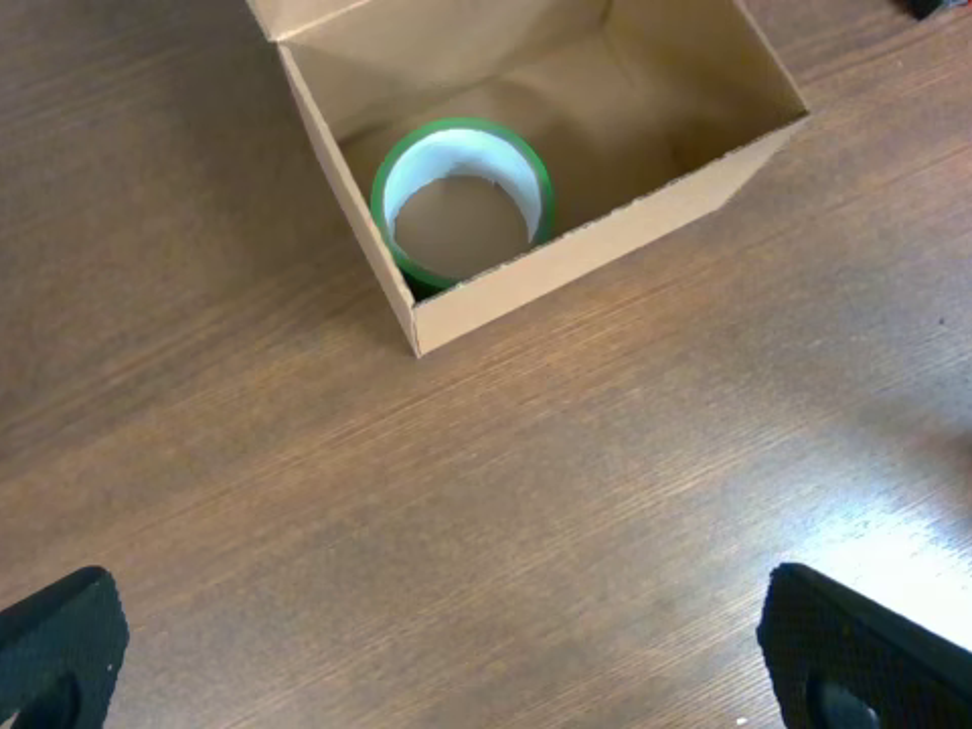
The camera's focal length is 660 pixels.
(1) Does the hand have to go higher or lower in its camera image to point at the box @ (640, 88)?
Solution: Up.
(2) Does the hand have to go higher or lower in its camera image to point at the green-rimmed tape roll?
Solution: Up.
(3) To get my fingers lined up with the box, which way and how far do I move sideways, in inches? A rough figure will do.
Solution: 4 inches to the right.
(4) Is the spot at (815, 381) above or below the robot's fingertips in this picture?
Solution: Above.
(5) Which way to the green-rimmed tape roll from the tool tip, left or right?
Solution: Right.
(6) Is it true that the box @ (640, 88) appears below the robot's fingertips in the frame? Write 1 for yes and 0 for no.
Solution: 0.
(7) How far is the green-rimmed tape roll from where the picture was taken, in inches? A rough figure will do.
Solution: 14 inches.
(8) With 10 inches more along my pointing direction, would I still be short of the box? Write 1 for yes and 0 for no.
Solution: 1
